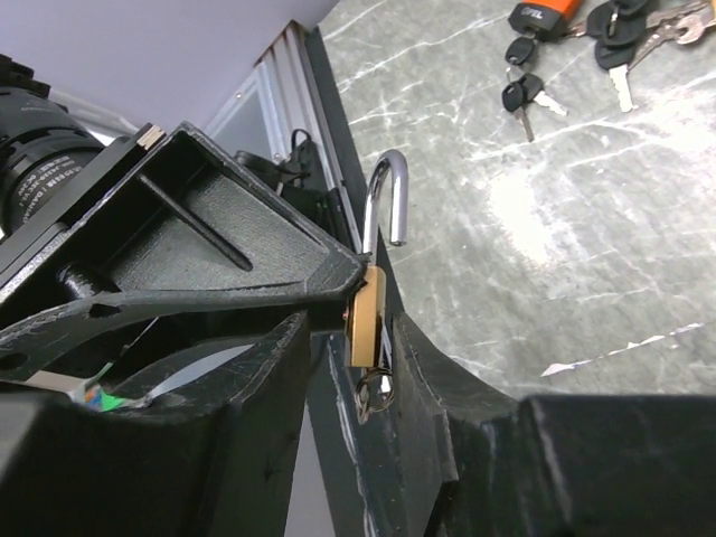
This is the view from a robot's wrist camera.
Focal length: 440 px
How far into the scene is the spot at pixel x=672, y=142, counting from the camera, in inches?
11.7
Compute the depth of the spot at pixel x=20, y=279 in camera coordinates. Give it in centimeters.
13.4
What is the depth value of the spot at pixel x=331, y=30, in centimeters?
56.2
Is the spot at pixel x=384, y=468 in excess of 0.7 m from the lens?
no
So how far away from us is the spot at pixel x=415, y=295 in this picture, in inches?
16.6
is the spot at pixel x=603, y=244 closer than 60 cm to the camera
yes
